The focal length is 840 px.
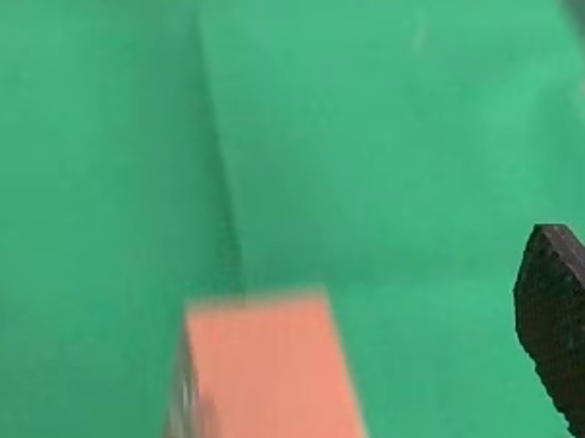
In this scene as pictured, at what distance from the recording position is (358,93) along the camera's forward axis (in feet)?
2.176

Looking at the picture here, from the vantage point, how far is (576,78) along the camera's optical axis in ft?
2.309

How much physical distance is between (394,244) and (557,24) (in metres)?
0.277

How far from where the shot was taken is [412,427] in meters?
0.525

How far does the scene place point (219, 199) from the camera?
1.944ft

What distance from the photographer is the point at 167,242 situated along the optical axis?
0.569 metres

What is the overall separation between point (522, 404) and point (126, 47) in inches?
15.27

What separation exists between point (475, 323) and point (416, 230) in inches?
3.03

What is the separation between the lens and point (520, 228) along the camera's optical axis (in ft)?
2.015

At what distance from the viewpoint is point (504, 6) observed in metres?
0.736

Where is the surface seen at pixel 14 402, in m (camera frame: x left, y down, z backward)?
(0.168, 0.111, -0.497)

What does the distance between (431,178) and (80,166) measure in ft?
0.836

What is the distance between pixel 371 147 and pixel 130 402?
0.859 feet

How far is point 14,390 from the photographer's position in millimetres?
500

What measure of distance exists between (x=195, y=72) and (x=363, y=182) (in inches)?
6.19

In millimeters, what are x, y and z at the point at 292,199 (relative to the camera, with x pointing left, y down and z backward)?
(2, -14, -601)

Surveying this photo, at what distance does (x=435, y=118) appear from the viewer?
0.660 metres

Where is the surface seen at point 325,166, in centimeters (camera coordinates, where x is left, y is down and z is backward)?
(-2.2, -3.8, -62.1)
